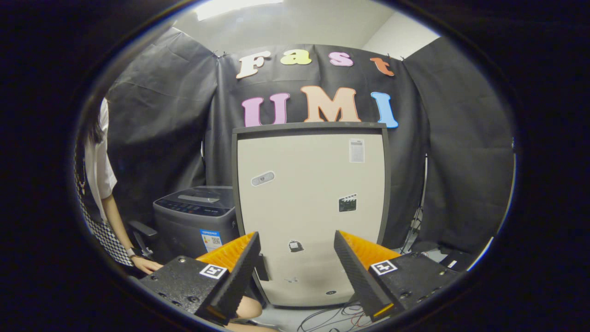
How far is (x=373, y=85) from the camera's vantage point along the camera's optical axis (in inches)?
30.03

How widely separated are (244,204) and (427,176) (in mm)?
1176

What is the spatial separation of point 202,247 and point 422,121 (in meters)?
1.481

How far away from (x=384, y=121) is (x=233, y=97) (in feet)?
3.163

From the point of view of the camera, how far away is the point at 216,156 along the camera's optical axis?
795mm

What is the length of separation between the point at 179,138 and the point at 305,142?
0.718m

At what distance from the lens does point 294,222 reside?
30.9 cm

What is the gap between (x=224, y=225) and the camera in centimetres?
34.1

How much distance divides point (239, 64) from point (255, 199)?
43.24 inches

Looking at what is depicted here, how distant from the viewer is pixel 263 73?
766mm

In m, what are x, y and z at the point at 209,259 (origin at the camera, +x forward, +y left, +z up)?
(0.081, 0.068, -0.076)

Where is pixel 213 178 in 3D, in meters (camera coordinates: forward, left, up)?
(0.794, 0.505, -0.042)

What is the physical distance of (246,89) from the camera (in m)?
0.778

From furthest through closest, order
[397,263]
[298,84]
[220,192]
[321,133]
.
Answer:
[298,84] > [220,192] > [321,133] > [397,263]

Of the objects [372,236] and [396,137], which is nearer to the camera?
[372,236]

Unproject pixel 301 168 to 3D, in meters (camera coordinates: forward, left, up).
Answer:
(0.306, -0.004, 0.007)

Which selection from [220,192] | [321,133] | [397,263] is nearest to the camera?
[397,263]

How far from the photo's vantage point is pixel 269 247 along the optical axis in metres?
0.309

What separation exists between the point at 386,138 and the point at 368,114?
1.965ft

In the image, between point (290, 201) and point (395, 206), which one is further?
point (395, 206)

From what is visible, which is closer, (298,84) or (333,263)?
(333,263)

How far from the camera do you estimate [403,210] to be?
0.836 metres

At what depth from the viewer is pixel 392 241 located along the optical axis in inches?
33.94
